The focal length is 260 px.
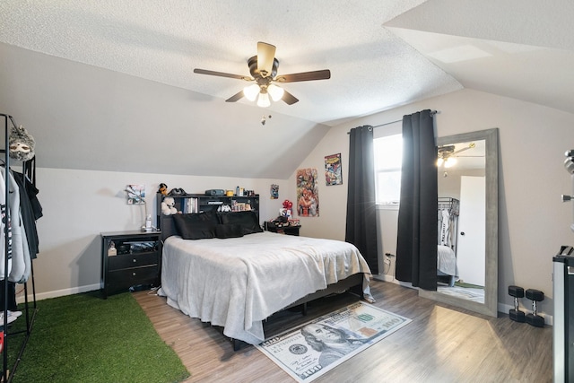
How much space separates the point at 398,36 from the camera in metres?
2.07

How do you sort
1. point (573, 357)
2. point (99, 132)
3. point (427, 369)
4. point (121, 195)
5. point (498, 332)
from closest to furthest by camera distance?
point (573, 357) < point (427, 369) < point (498, 332) < point (99, 132) < point (121, 195)

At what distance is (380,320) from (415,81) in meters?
2.66

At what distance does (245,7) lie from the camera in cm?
175

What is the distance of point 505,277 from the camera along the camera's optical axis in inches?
113

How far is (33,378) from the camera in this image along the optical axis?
1762mm

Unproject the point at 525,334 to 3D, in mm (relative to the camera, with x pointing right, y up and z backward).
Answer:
(2230, -1335, -2414)

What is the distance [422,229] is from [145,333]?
335cm

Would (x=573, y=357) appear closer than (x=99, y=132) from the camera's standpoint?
Yes

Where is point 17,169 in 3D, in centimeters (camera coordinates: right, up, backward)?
(-325, 26, -311)

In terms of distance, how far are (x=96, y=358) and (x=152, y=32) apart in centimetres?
257

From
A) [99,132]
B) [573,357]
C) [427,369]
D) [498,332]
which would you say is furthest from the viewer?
[99,132]

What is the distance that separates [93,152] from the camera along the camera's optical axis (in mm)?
3359

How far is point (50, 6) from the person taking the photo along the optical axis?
1.73m

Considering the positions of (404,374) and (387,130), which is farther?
(387,130)

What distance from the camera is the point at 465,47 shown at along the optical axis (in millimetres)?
1940

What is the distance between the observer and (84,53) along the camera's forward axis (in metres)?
2.29

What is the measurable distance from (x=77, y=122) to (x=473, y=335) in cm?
469

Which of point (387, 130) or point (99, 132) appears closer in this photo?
point (99, 132)

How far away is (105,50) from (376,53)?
94.5 inches

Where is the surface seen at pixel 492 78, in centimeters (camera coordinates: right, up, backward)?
(192, 106, -241)

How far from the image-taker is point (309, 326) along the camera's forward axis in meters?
2.54

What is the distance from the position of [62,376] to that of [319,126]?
4.36 metres
